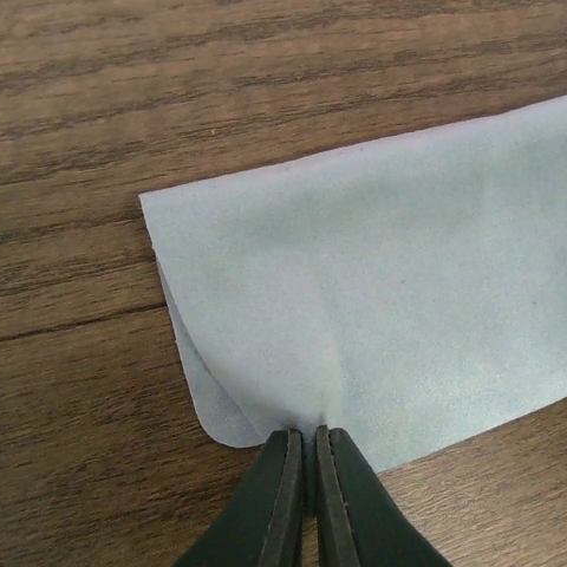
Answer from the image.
Relative to the camera, the cloth located at (432, 285) sits at a depth of 11 cm.
In the left-right direction, the cloth located at (432, 285) is displaced from the claw by 3 cm right.
